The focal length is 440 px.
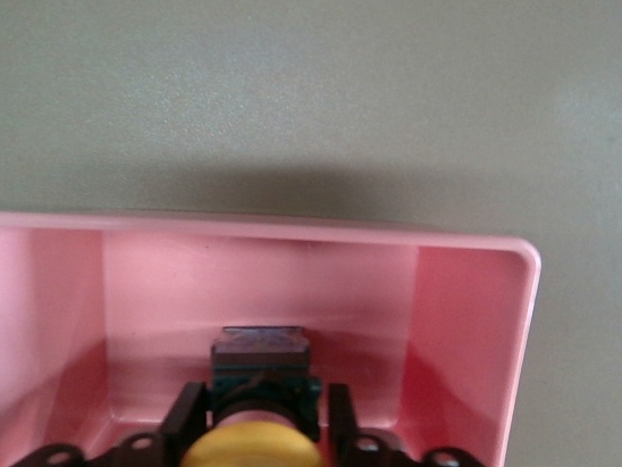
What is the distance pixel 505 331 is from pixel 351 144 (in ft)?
0.292

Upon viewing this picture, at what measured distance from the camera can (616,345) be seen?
20.1 cm

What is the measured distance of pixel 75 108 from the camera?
0.538ft

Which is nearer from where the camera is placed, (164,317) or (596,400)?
(164,317)

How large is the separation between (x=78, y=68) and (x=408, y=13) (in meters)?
0.125

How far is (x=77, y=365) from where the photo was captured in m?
0.155

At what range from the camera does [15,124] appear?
163 mm

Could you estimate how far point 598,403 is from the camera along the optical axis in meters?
0.206

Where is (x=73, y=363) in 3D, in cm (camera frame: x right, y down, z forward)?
(-8.5, 4.6, 15.2)

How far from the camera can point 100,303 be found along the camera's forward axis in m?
0.172

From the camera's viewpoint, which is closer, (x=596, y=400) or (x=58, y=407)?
(x=58, y=407)

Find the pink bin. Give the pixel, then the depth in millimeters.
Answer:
[241,228], 118 millimeters

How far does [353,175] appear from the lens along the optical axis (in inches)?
6.99

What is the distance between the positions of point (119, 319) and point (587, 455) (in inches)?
8.92

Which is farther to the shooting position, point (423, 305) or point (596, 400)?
point (596, 400)

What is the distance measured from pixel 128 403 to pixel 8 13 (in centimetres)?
15.8

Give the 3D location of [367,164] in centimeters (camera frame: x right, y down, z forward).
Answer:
(2.2, -2.8, 17.7)

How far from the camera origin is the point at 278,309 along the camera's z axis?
0.183m
